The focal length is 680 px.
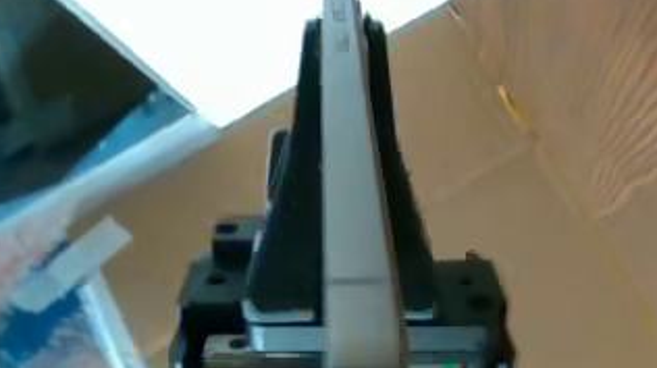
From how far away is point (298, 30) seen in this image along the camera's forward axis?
0.80 meters

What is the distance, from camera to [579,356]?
2.521 feet

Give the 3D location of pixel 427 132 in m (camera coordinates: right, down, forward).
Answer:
(0.126, -0.065, 0.868)

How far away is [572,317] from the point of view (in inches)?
30.69

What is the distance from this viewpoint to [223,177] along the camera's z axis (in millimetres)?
841

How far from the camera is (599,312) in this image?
776 millimetres

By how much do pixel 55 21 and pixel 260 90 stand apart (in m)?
0.30

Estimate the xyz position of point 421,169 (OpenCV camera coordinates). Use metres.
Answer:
(0.117, -0.017, 0.857)

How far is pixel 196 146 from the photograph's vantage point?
2.818 feet

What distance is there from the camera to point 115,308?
810 mm

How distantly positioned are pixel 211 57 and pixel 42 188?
30.7 centimetres

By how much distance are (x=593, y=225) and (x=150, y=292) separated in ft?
1.74

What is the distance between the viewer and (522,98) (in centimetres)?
80.1

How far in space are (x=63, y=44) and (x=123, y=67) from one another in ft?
0.26

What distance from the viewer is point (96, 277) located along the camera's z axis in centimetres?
82.6

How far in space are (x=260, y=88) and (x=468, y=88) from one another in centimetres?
26.6

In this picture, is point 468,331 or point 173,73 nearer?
point 468,331

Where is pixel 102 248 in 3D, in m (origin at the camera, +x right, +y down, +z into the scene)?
(-0.281, 0.081, 0.837)

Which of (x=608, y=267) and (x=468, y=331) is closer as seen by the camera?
(x=468, y=331)

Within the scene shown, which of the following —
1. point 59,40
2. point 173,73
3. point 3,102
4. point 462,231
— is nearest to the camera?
point 59,40

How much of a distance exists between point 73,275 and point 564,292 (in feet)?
1.96

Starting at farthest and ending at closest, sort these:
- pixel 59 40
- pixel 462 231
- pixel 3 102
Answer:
1. pixel 462 231
2. pixel 3 102
3. pixel 59 40

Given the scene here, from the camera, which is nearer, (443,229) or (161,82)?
(161,82)
